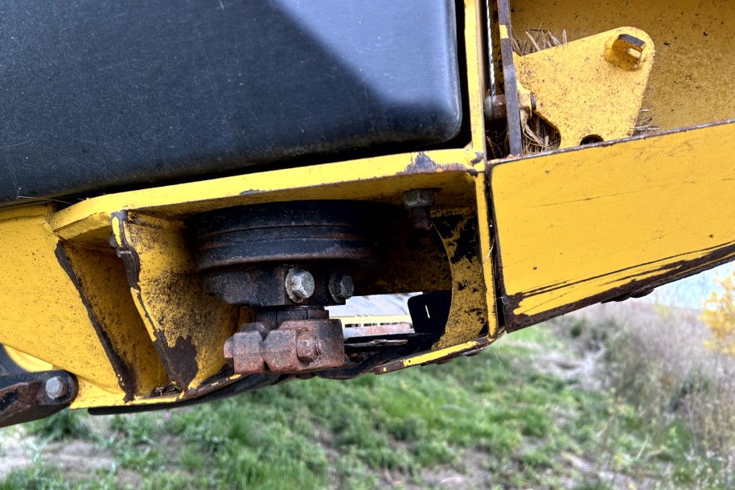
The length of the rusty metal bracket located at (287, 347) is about thirteen centimetres.
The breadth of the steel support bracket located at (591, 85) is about fourteen centimetres.
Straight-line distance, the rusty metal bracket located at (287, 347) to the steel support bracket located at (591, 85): forty-four centimetres.
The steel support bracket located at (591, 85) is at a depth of ninety-seven centimetres.
